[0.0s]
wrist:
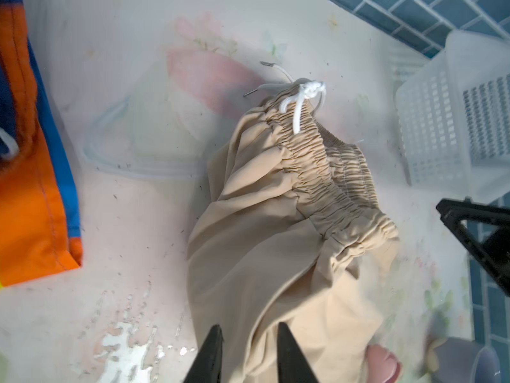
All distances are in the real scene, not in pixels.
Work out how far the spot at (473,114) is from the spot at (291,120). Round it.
64 cm

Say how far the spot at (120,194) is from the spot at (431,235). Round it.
63 cm

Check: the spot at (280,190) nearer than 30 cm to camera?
Yes

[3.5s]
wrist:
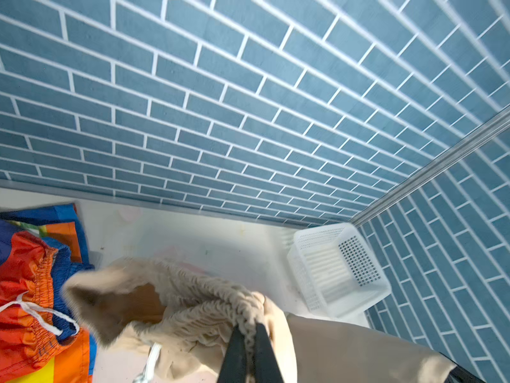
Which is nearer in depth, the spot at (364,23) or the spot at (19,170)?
The spot at (364,23)

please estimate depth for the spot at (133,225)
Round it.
56 cm

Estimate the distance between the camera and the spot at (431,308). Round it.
67 cm

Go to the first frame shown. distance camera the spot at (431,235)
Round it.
51 cm

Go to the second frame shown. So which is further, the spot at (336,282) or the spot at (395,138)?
The spot at (336,282)

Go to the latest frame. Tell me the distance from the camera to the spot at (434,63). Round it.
47 cm

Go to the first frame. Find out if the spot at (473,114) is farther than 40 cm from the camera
Yes

